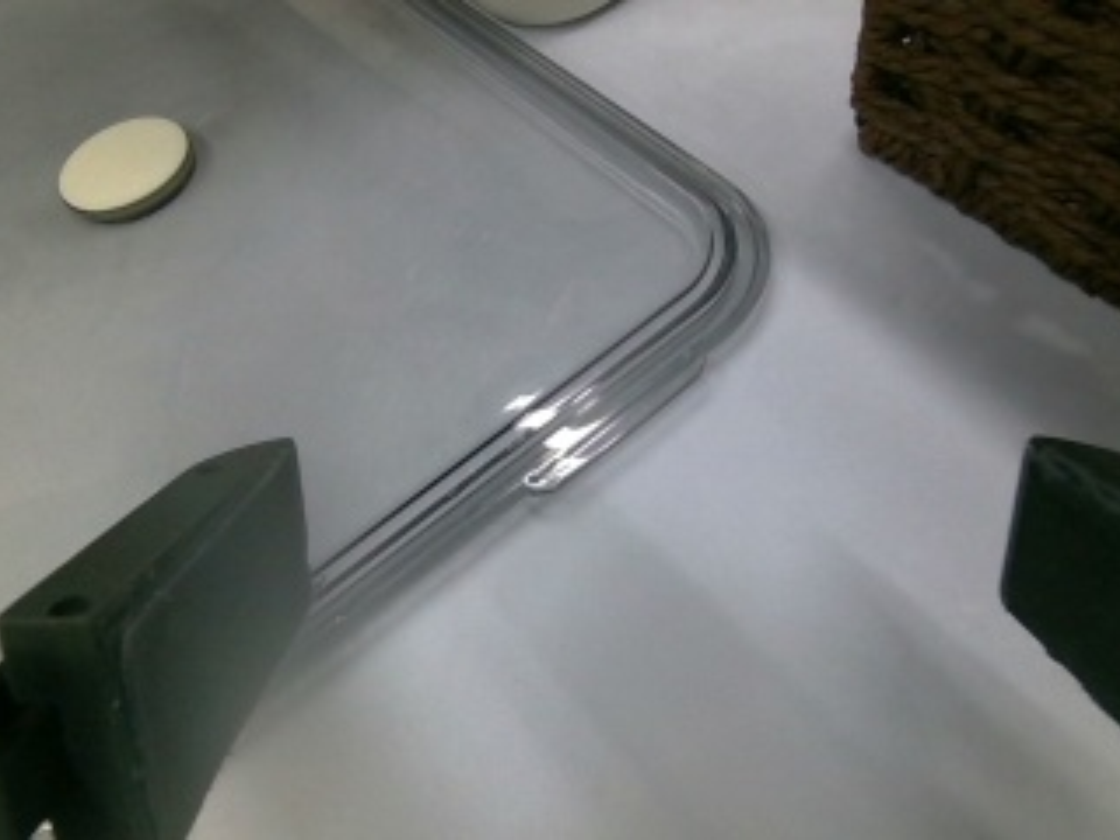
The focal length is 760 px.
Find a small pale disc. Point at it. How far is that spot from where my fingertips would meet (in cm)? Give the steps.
Where the fingertips would meet: pixel (643, 462), depth ≈ 11.2 cm
Small pale disc: pixel (127, 166), depth ≈ 20.0 cm
Ahead = object depth - fingertip depth = 20.0 - 11.2 = 8.8 cm
Right of the fingertips ≈ -12.9 cm
Down from the fingertips ≈ -7.3 cm
Total distance = √(ahead² + right² + down²) = √(8.8² + (-12.9)² + (-7.3)²) = 17.2 cm
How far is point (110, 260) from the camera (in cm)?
18.8
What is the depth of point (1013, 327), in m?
0.144
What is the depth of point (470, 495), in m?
0.141
